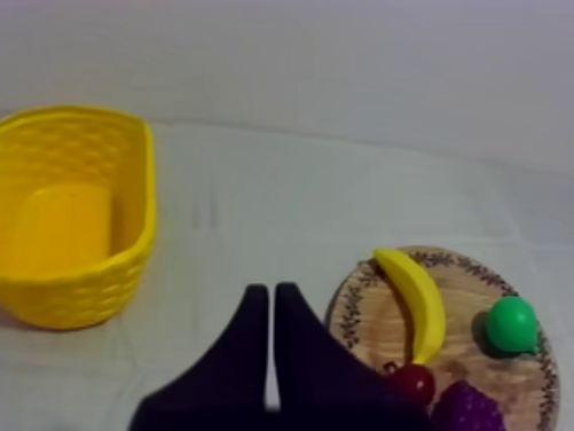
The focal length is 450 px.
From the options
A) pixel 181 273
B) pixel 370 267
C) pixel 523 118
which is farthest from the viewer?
pixel 523 118

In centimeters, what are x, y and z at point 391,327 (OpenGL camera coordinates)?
(12.2, -12.9, -49.5)

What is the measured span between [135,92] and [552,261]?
73.1 centimetres

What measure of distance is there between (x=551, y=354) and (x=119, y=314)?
1.793 ft

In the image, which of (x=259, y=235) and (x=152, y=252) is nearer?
(x=152, y=252)

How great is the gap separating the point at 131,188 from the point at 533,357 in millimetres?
546

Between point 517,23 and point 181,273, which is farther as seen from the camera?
point 517,23

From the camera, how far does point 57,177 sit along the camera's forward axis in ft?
1.63

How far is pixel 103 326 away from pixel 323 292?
249 mm

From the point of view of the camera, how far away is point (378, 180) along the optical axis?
0.69m

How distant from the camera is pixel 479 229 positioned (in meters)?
0.67

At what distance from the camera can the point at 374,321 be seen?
0.49m

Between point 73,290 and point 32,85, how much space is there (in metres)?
0.42

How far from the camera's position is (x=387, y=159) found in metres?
0.74

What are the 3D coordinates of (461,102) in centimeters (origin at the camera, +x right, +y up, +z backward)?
(30.7, 19.7, -71.8)

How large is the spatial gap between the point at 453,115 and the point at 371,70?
0.623 feet

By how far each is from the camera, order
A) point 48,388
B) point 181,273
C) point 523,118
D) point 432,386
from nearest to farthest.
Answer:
point 48,388
point 432,386
point 181,273
point 523,118

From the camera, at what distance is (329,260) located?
1.797 ft

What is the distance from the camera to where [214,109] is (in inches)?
26.28

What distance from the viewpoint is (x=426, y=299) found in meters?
0.48

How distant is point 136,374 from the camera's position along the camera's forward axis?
38.7 centimetres

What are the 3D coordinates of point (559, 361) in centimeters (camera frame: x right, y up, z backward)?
(37.8, -19.9, -50.1)

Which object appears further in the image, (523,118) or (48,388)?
(523,118)
